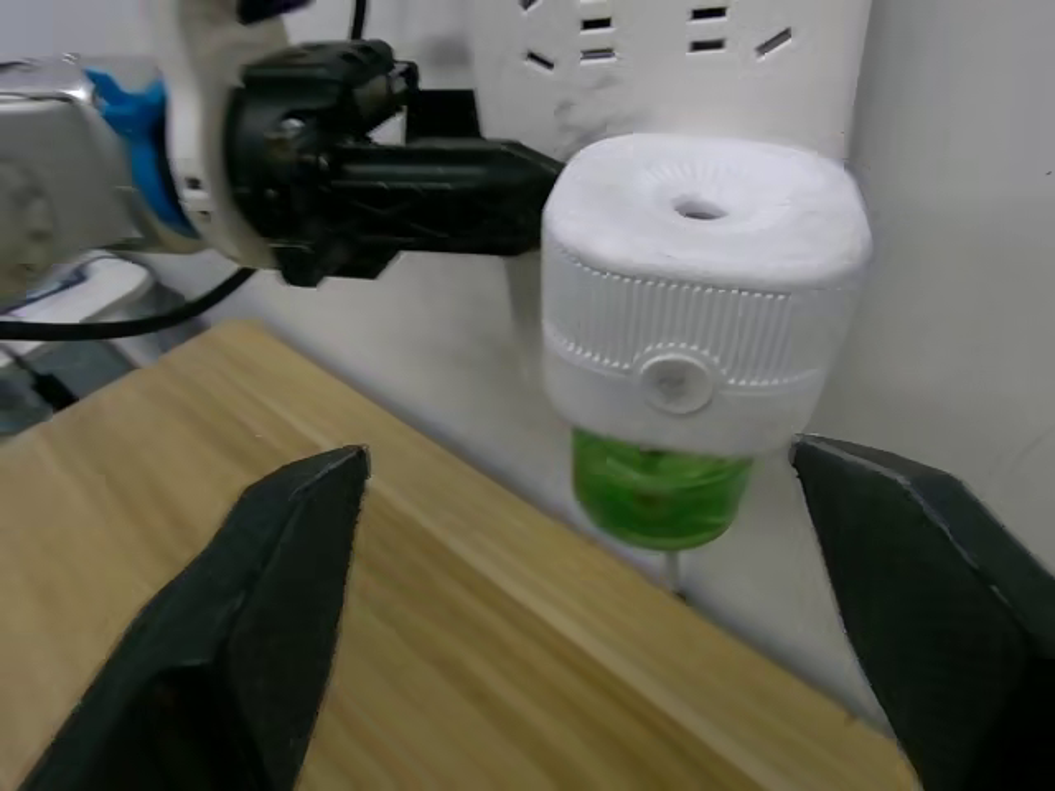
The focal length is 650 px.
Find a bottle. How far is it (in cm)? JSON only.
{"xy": [651, 485], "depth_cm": 13.2}
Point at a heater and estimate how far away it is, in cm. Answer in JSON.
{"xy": [701, 280], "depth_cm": 9.8}
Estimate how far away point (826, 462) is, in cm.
9.3
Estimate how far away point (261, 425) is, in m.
0.49
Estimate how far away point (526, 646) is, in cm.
33.3
